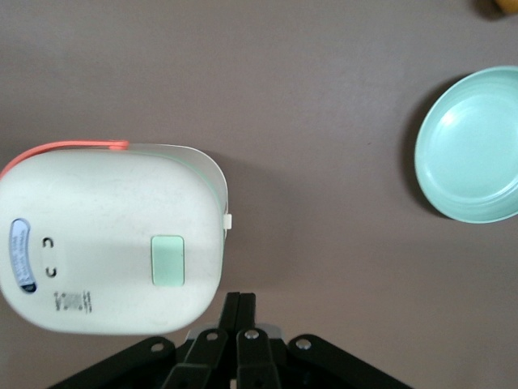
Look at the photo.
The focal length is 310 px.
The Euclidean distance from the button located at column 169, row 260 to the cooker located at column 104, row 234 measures 5.2 cm.
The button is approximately 2.5 cm in width.
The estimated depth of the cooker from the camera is 23.4 cm.
